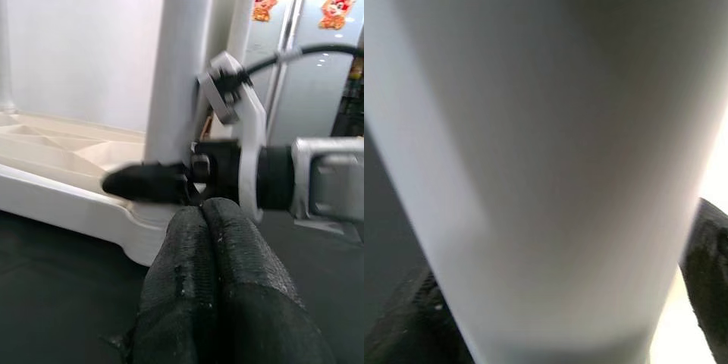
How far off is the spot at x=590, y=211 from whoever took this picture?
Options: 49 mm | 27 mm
49 mm
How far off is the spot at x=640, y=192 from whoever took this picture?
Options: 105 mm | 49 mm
49 mm
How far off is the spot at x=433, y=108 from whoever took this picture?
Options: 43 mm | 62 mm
43 mm
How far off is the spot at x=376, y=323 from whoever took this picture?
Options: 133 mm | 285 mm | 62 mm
62 mm
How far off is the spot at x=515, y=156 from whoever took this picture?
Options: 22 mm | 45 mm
45 mm
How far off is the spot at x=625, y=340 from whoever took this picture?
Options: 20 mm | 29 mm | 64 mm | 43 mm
64 mm
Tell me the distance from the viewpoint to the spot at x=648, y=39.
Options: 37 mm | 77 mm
37 mm
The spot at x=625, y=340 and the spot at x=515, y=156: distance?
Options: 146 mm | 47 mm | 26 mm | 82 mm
47 mm
